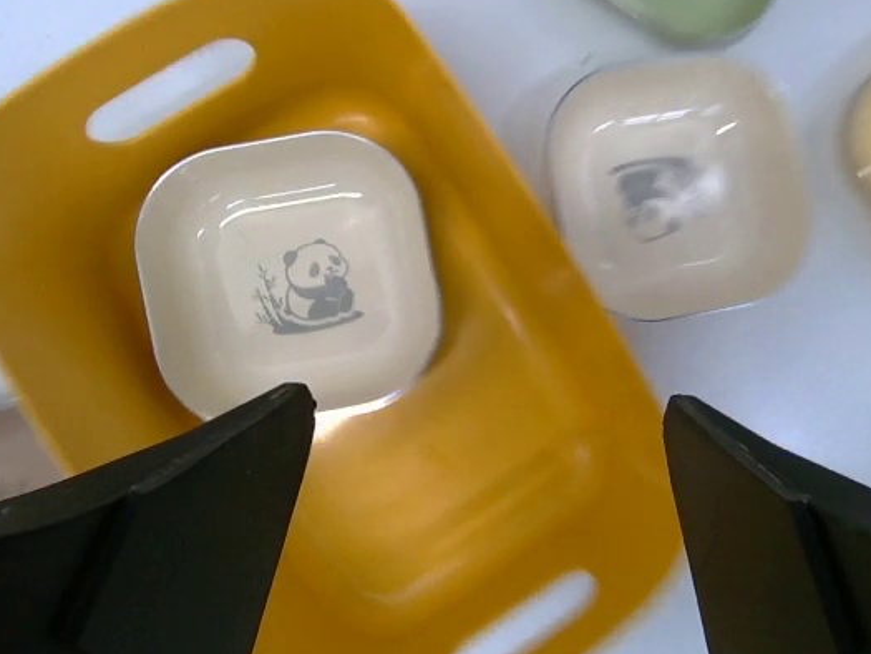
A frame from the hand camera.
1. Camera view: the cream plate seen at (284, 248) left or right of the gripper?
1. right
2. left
2. left
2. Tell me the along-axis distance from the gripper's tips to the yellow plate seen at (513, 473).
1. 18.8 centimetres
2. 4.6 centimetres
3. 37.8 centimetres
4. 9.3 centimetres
4. 9.3 centimetres
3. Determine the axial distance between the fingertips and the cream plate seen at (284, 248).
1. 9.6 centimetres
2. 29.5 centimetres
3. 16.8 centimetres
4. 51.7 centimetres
3. 16.8 centimetres
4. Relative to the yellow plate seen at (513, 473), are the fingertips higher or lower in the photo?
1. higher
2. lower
1. higher
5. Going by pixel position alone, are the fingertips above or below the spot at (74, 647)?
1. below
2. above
2. above
